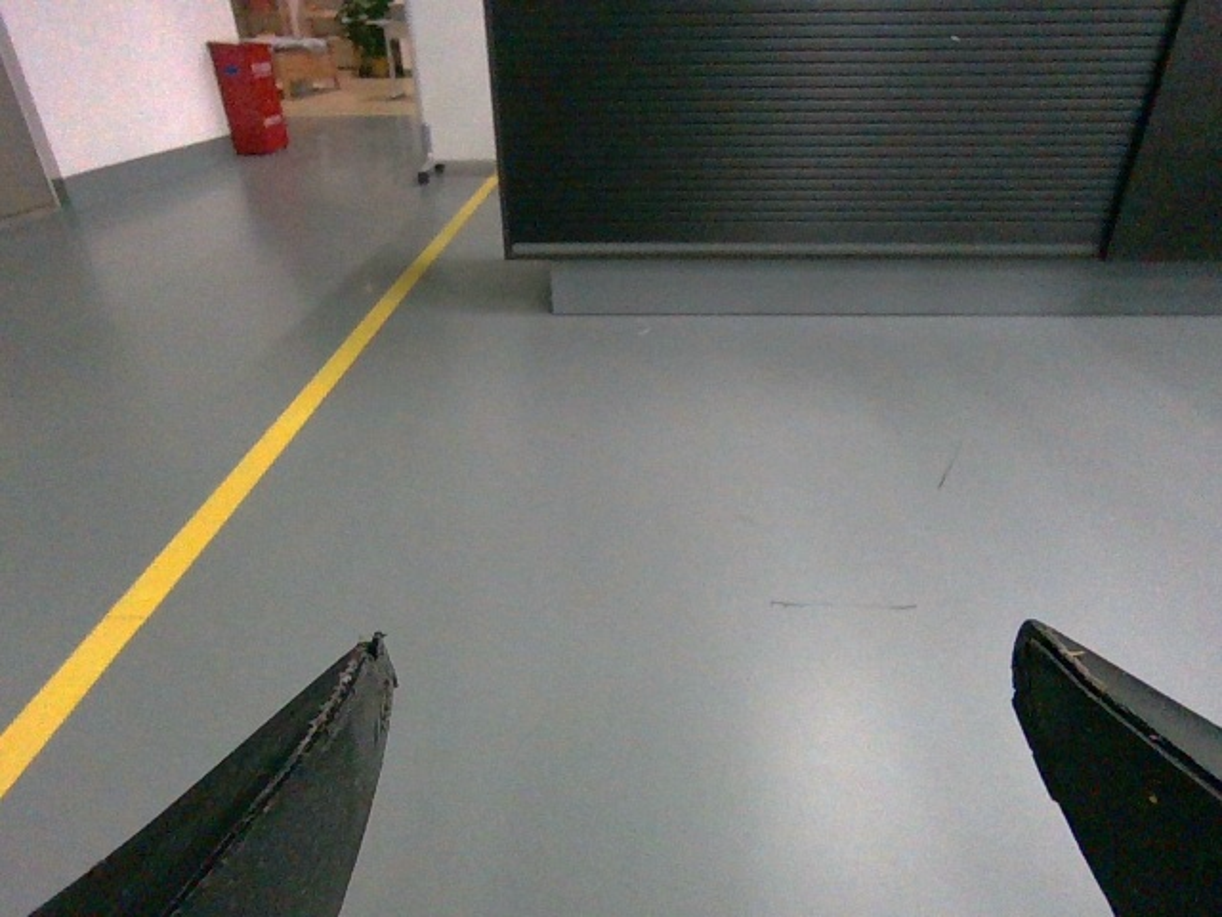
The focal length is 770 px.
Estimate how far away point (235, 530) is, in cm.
109.0
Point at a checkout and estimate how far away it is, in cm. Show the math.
Position in the image: (823, 127)
Edge pixels: (495, 128), (1137, 128)
Size in pixels = 1137 - 495 = 642 px
True size ≈ 132.8 cm
Depth = focal length × true size / size in pixels = 770 × 132.8 / 642 = 159.3 cm
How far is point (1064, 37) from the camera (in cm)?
149.9
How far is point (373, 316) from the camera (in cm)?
185.6
